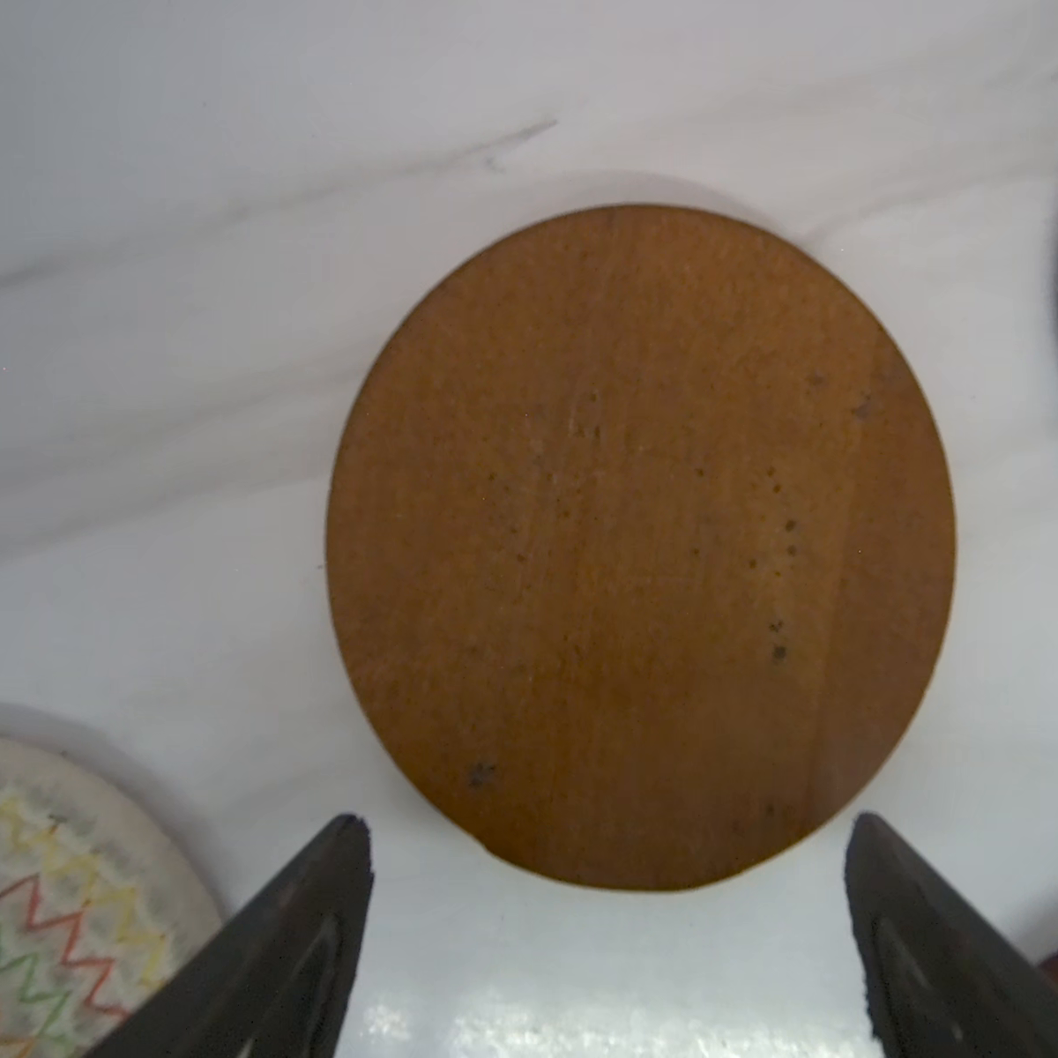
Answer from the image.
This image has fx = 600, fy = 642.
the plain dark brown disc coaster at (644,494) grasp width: 4.2 inches
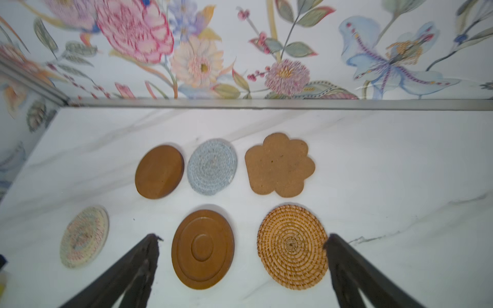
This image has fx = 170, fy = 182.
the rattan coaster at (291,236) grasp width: 3.8 inches
